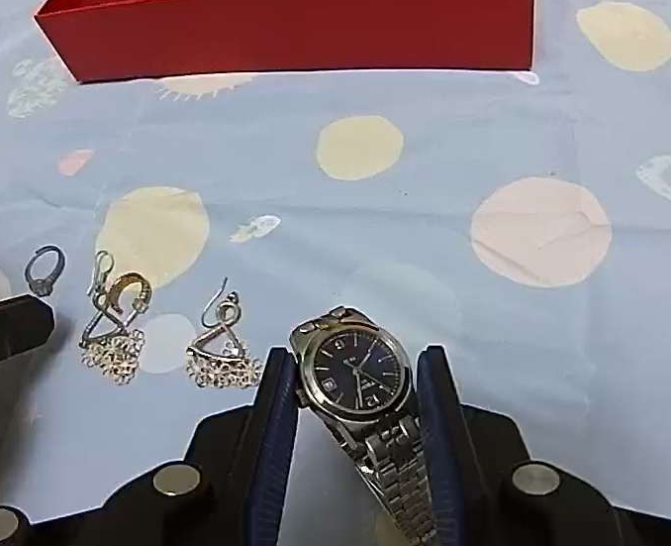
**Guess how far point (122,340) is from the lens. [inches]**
That's 8.6 in.

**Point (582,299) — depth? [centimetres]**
It's about 18.5 cm away.

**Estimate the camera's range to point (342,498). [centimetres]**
It's about 17.3 cm away.

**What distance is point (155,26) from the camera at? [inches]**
That's 10.1 in.

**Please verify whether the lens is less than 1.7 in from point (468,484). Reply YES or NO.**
NO

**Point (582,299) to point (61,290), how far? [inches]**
Looks like 7.9 in.

